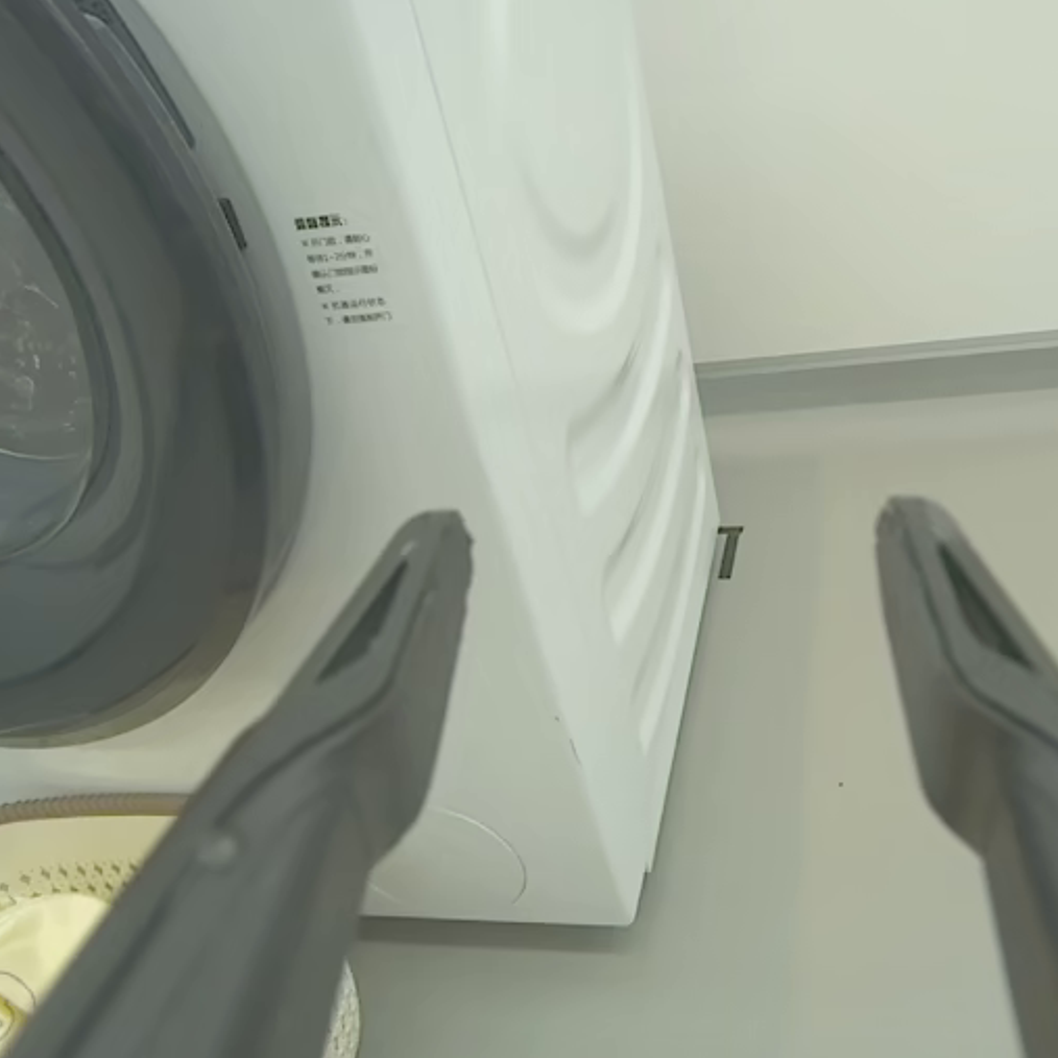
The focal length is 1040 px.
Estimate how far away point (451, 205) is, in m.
0.42
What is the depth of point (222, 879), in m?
0.07
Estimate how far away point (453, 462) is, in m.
0.44
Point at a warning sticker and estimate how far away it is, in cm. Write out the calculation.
Location: (339, 251)
Edges: (328, 214), (356, 325)
Size in the image = sqrt((356 - 328)^2 + (325 - 214)^2) = 114 px
True size ≈ 4.5 cm
Distance from the camera = focal length * true size / size in the image = 1040 * 4.5 / 114 = 41.1 cm
